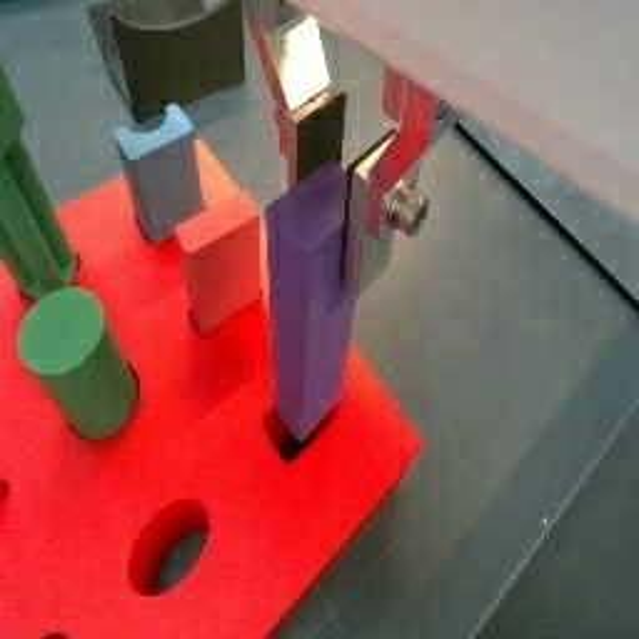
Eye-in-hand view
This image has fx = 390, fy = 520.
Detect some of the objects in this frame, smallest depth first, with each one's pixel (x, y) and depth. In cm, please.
- green cylinder: [66, 340], 15.6 cm
- red board with holes: [86, 525], 17.3 cm
- red rectangular block: [220, 245], 18.9 cm
- dark gray curved block: [158, 53], 34.7 cm

